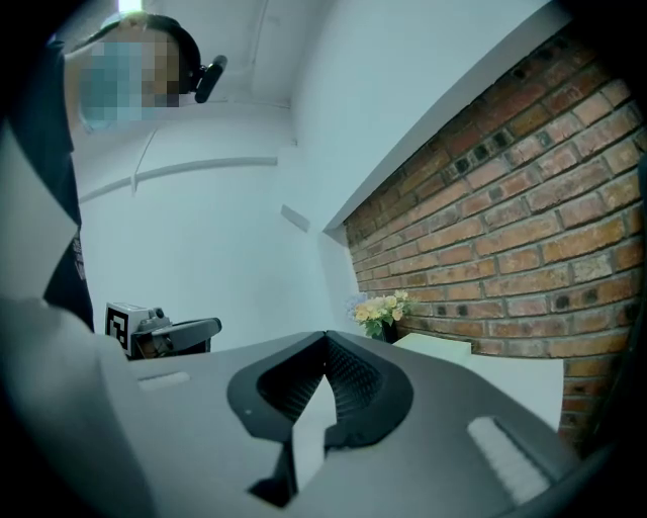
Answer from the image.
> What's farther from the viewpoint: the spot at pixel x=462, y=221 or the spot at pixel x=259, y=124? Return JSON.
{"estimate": "spot at pixel x=259, y=124"}
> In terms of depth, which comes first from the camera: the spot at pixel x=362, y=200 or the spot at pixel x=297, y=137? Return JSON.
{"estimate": "spot at pixel x=362, y=200"}
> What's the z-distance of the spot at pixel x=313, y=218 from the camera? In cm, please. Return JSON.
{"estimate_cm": 94.5}
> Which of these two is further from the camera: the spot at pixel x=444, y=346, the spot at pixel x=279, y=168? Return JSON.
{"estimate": "spot at pixel x=279, y=168"}
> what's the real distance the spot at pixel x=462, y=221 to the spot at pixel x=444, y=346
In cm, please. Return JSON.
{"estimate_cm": 37.5}
